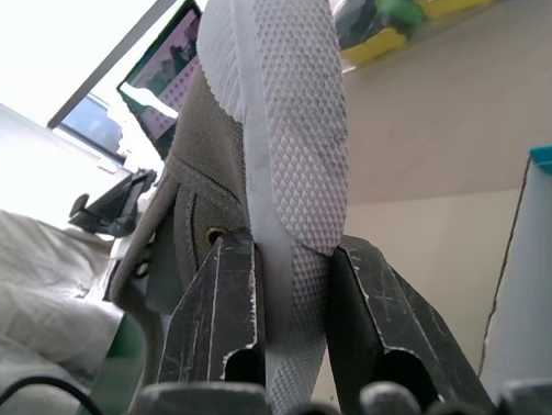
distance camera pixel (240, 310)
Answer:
Somewhere near 65 millimeters.
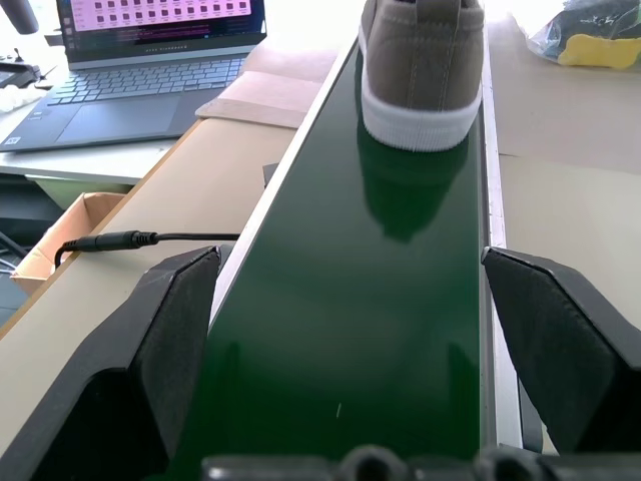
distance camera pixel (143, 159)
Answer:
Somewhere near 438 millimeters.
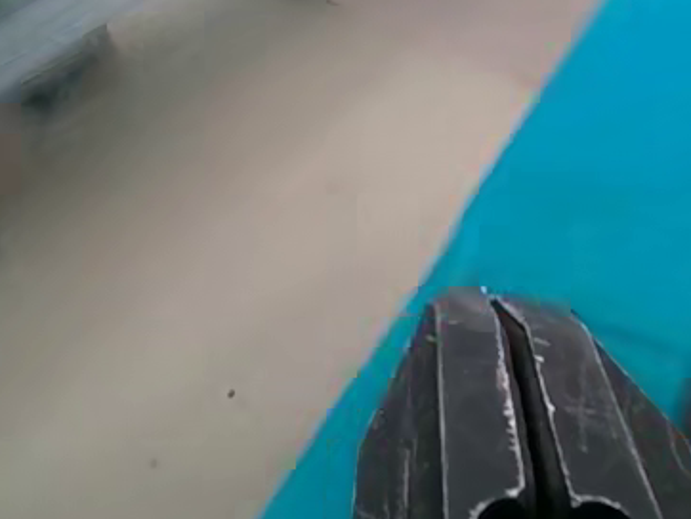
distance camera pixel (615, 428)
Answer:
Somewhere near 66 millimeters.
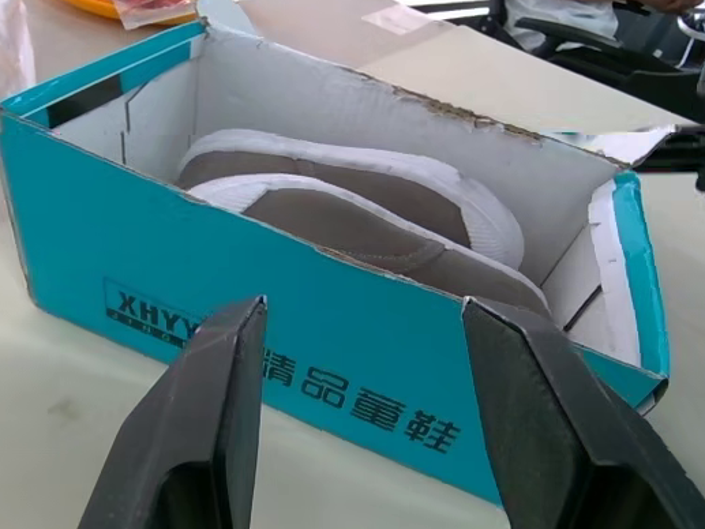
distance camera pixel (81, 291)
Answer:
Somewhere near 200 millimeters.
